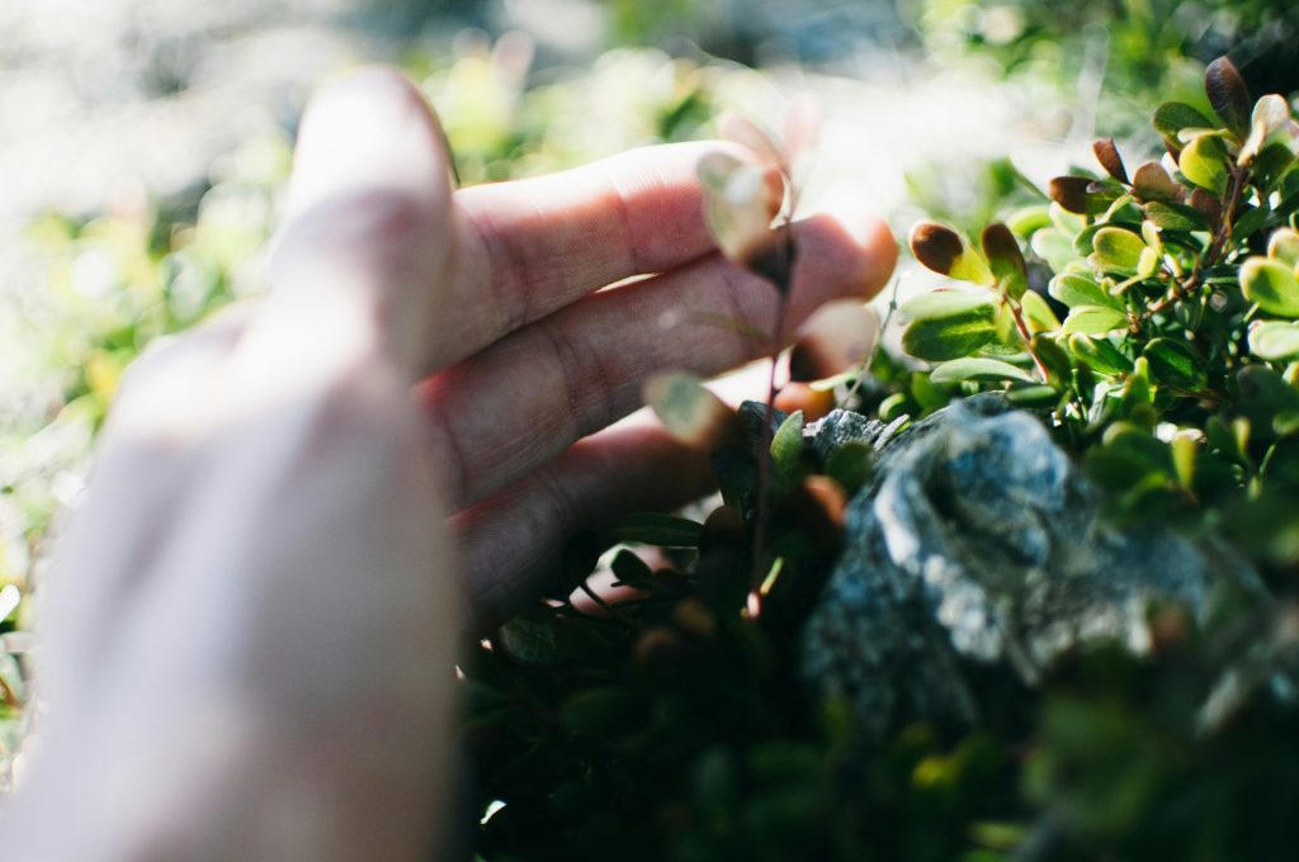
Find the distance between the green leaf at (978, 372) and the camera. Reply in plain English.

The estimated depth of the green leaf at (978, 372) from the camera is 0.332 m.

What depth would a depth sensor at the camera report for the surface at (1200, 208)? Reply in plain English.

Measured from the camera, the surface at (1200, 208) is 0.333 m away.

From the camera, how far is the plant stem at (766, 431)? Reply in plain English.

The depth of the plant stem at (766, 431) is 0.288 m.

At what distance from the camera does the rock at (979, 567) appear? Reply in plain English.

From the viewpoint of this photo, the rock at (979, 567) is 0.280 m away.

